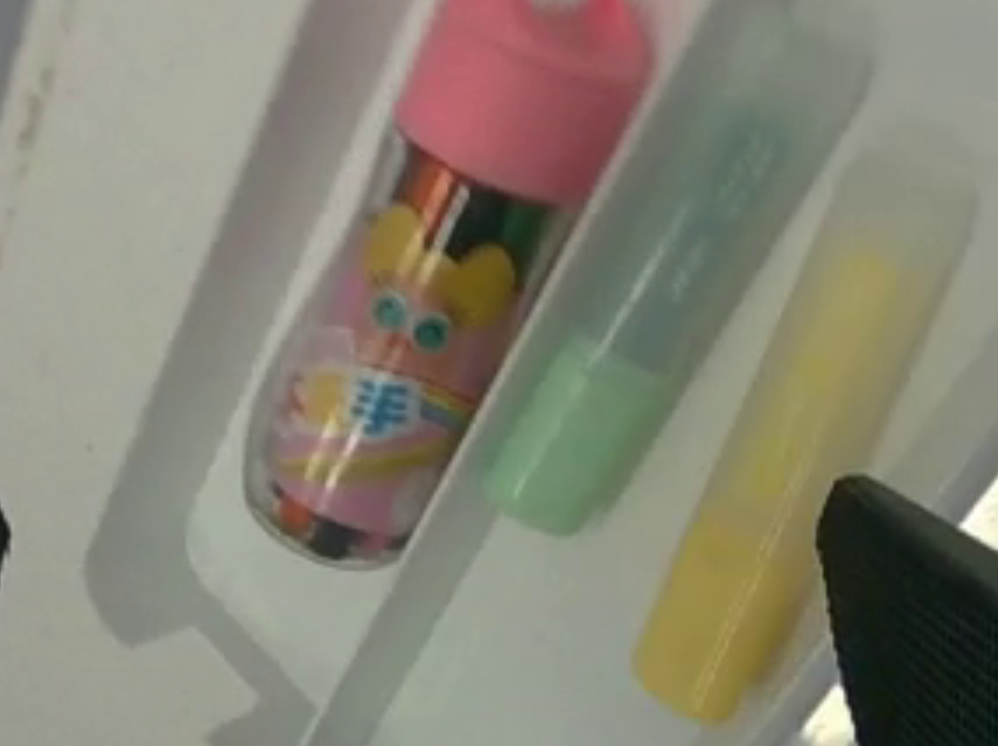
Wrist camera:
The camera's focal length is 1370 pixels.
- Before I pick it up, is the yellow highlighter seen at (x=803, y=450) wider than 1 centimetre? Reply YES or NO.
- YES.
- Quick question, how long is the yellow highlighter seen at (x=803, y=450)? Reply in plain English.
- Best guess, 11.7 centimetres.
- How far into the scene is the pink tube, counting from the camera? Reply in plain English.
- The pink tube sits about 27.2 centimetres away.
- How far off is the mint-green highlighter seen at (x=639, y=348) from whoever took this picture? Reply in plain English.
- About 26.9 centimetres from the camera.
